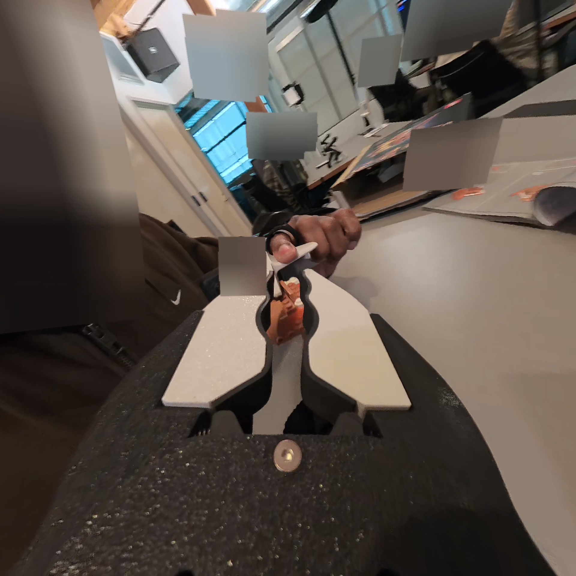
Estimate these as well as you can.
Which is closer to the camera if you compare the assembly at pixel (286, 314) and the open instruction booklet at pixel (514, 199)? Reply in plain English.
Comparing the assembly at pixel (286, 314) with the open instruction booklet at pixel (514, 199), the nearer to the camera is the assembly.
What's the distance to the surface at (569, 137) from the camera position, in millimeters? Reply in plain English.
Looking through the camera, the surface at (569, 137) is about 350 millimeters away.
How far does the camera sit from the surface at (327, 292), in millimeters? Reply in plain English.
The depth of the surface at (327, 292) is 108 millimeters.
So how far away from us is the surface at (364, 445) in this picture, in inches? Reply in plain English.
In this image, the depth of the surface at (364, 445) is roughly 2.0 inches.
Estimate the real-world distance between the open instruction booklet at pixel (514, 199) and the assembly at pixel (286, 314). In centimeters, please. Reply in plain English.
Going straight from the open instruction booklet at pixel (514, 199) to the assembly at pixel (286, 314) covers 34.4 centimeters.
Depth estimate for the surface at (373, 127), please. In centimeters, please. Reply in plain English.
Along the camera's viewing axis, the surface at (373, 127) is 216.6 centimeters out.
